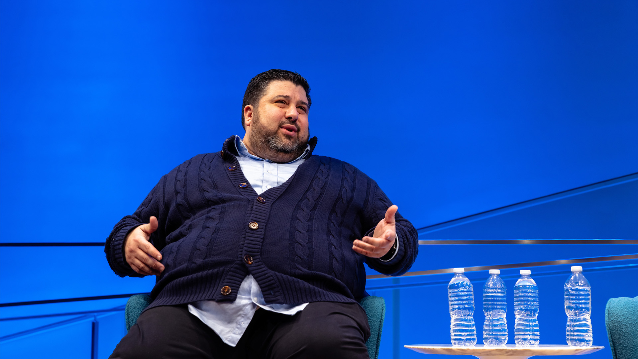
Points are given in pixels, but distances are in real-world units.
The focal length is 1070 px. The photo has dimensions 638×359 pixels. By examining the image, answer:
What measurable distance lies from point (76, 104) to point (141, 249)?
3.05m

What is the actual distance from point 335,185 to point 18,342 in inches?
66.4

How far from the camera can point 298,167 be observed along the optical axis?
10.7 ft

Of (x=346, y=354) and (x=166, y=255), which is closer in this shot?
(x=346, y=354)

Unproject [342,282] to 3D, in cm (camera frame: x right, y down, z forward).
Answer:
(6, 27, 278)

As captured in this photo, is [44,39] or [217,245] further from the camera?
[44,39]

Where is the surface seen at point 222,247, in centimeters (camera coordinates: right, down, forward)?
(-25, 17, 272)

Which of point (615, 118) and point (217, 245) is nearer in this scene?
point (217, 245)

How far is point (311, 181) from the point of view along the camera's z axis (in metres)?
3.16

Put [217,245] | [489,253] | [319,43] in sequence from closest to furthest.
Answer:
[217,245], [489,253], [319,43]

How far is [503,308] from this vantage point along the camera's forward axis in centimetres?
396

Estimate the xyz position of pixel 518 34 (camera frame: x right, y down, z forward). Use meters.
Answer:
(1.12, -0.81, 5.99)

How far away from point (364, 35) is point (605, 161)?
152cm

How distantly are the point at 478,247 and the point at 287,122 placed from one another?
198 cm

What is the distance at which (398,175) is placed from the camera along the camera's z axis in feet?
19.2

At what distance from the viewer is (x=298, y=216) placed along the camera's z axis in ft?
9.57

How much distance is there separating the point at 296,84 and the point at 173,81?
2.36m

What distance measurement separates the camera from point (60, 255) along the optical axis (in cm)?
526

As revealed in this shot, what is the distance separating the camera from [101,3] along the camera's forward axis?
5.91 m

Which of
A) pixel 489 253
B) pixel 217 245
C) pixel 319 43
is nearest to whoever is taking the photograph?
pixel 217 245

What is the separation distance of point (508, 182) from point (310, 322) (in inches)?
138

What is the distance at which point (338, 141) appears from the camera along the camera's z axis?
593cm

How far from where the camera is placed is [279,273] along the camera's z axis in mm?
2637
